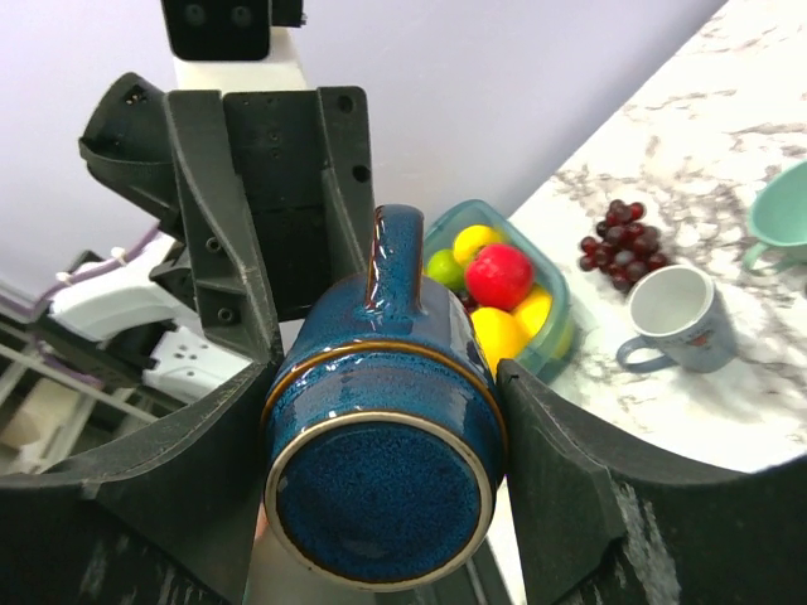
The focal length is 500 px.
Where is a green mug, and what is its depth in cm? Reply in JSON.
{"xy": [777, 217], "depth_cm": 42.7}
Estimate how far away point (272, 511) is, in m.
0.107
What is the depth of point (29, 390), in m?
2.154
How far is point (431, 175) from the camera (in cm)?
77.4
